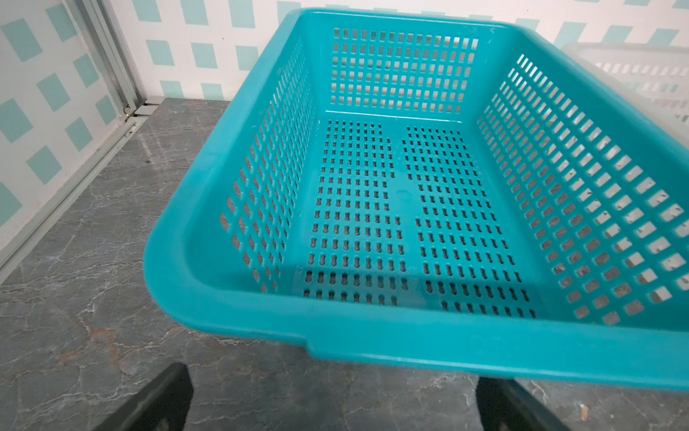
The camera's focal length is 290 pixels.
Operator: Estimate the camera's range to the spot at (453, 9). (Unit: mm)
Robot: 363 mm.
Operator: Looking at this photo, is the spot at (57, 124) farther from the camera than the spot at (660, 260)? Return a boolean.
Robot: True
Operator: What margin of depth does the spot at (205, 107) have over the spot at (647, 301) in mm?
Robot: 213 mm.
